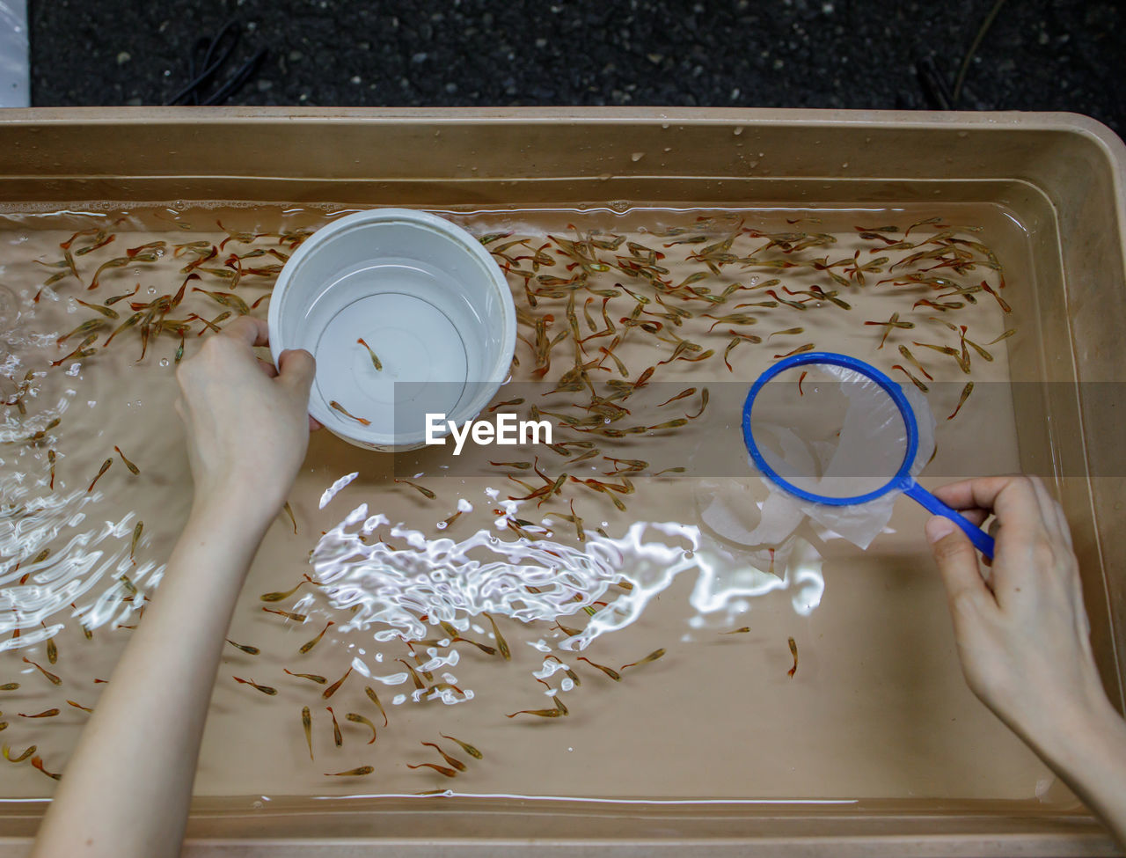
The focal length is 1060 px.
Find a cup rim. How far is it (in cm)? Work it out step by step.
Pixel: (409, 221)
Edge pixels: (344, 216), (451, 417)
Size in the image = √((451 - 344)² + (417 - 216)²) = 228 px
Actual size ≈ 11.7 cm
Depth = focal length · actual size / size in the image = 1060 · 11.7 / 228 = 54.4 cm
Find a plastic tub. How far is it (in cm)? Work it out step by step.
Pixel: (398, 319)
Edge pixels: (301, 246), (487, 399)
Size in the image = √((487 - 301)² + (399 - 246)²) = 241 px
Actual size ≈ 13.7 cm
Depth = focal length · actual size / size in the image = 1060 · 13.7 / 241 = 60.3 cm
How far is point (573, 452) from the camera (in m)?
0.61
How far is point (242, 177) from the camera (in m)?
0.60
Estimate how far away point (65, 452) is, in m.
0.60
